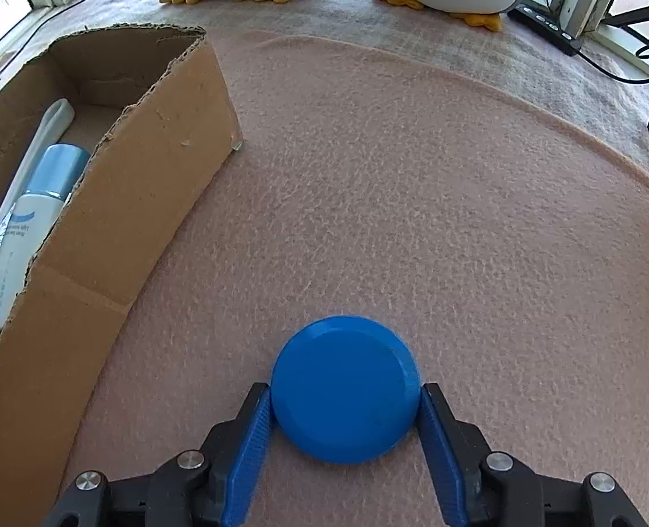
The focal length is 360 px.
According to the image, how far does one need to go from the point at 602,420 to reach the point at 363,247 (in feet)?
0.42

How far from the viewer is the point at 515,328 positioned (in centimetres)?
12.7

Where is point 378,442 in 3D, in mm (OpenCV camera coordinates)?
(17, 56, 103)

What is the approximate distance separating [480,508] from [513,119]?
0.19 meters

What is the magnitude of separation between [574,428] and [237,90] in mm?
239

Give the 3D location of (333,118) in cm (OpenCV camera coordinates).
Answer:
(0.4, -7.4, 17.3)

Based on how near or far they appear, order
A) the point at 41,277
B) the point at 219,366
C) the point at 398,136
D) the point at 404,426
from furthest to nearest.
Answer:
the point at 398,136
the point at 219,366
the point at 404,426
the point at 41,277

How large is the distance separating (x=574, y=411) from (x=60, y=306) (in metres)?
0.19

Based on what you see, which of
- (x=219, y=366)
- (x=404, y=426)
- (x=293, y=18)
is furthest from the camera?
(x=293, y=18)

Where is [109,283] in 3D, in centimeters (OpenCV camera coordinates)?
(-8.0, 0.5, 11.6)

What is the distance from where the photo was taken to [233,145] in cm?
16.3

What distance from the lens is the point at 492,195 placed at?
0.15m

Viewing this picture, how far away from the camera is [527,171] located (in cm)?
15.6

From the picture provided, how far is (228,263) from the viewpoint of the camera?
14.5 cm

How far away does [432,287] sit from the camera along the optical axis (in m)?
0.14

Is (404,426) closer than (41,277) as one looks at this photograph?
No

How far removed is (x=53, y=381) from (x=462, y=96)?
23.5 centimetres

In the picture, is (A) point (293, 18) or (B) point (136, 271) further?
(A) point (293, 18)

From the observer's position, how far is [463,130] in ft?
0.55

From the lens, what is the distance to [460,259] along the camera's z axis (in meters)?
0.14

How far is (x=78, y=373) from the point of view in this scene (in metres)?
0.11

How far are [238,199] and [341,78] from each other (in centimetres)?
9.5
